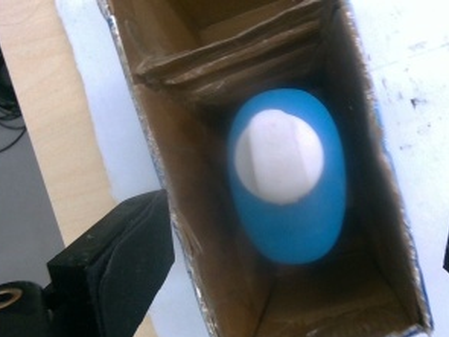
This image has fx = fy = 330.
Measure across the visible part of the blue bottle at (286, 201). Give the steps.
Real size ≈ 7.9 cm
Edge pixels: (286, 89), (286, 263)
Size in the image = 263 - 89 = 174 px
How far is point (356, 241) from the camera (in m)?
0.298
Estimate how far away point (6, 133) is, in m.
1.082
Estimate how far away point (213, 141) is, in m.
0.240
